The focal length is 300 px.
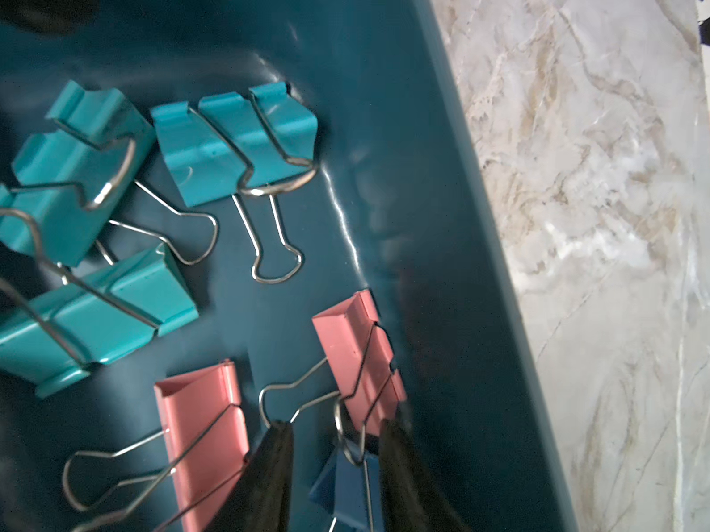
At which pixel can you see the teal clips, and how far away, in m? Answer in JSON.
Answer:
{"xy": [76, 183], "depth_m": 0.083}

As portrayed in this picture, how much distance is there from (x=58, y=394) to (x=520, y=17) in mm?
281

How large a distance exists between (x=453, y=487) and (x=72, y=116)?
0.645 feet

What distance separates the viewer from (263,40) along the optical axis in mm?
105

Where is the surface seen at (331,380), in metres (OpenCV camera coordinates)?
(-0.011, 0.047, 0.132)

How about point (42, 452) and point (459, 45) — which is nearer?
point (42, 452)

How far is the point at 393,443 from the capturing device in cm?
8.3

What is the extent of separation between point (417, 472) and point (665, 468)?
0.285m

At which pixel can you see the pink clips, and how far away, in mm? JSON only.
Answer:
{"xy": [360, 354], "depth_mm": 122}

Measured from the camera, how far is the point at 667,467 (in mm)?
239

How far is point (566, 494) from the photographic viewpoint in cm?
9.6

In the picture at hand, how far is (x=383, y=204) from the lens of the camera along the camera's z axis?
0.117 meters

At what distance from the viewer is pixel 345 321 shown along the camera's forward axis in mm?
119

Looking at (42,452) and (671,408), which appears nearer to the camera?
(42,452)

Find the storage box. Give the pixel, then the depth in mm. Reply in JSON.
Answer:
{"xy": [447, 230], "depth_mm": 95}

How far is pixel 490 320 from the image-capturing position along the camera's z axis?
9.3cm

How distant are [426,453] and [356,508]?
0.043 metres

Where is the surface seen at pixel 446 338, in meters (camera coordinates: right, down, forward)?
(0.033, 0.025, 0.113)

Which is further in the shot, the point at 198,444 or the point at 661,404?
the point at 661,404

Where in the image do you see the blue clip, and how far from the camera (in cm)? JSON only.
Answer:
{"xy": [346, 490], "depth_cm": 12.1}

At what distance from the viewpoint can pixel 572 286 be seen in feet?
0.654
